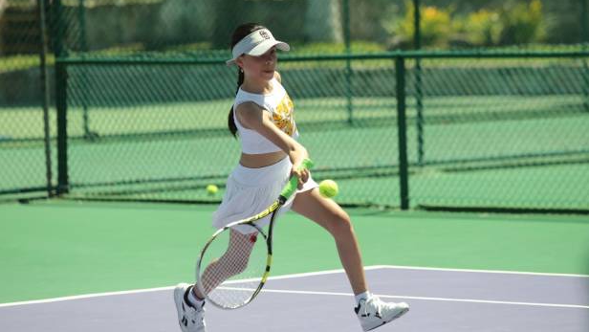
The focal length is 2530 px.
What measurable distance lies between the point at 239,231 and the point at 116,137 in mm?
21713

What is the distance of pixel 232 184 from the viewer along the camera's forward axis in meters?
12.3

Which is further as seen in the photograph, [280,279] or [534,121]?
[534,121]

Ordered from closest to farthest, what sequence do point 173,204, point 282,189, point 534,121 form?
point 282,189, point 173,204, point 534,121

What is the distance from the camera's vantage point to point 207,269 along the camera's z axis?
12.1m

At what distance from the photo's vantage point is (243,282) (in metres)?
12.1

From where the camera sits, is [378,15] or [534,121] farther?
[378,15]

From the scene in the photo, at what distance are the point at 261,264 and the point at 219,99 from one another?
113 feet

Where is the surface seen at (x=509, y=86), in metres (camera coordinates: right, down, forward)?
(3.95, -1.46, 46.43)

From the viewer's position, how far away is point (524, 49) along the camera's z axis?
52032mm

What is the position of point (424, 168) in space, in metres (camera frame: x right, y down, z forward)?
(1.39, 0.03, 27.08)

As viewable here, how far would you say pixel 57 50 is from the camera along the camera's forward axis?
24430 millimetres

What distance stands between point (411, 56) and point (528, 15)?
3226 centimetres

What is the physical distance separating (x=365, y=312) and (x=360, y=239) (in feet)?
22.5

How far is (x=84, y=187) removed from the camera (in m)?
24.5

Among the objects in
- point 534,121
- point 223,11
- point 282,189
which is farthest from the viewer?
point 223,11

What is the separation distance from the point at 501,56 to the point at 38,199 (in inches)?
212

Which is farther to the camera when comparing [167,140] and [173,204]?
[167,140]

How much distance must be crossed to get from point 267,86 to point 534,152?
707 inches

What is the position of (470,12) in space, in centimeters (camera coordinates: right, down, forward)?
(416, -361, 5962)

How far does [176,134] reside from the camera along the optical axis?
34.7 meters

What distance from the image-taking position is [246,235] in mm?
12070

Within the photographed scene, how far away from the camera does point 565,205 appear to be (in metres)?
22.2
